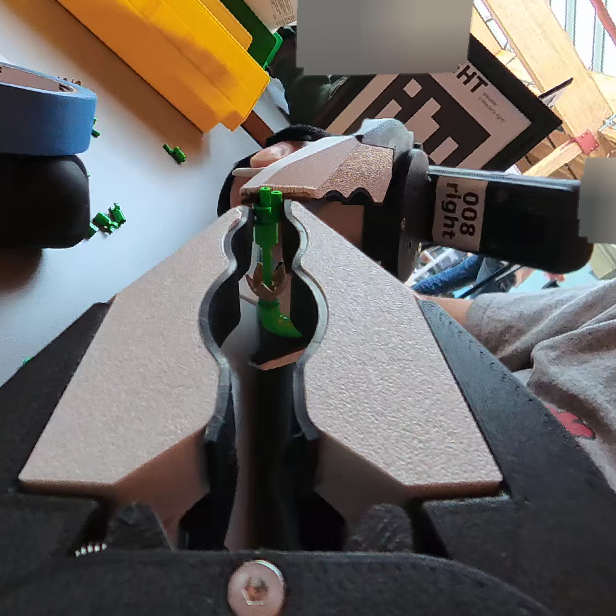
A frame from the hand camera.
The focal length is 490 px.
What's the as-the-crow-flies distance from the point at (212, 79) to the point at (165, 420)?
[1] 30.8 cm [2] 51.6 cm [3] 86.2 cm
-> [2] 51.6 cm
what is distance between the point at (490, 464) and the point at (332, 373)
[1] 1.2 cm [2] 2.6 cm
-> [2] 2.6 cm
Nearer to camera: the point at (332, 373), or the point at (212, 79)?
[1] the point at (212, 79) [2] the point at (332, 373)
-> [2] the point at (332, 373)
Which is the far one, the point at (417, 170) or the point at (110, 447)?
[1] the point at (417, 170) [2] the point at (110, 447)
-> [1] the point at (417, 170)
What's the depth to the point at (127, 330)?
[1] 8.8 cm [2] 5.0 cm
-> [1] 8.8 cm
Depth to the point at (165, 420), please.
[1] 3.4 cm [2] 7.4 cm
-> [2] 7.4 cm
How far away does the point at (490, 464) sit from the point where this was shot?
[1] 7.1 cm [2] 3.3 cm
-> [1] 7.1 cm
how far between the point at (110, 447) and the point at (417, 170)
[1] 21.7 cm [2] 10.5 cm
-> [1] 21.7 cm
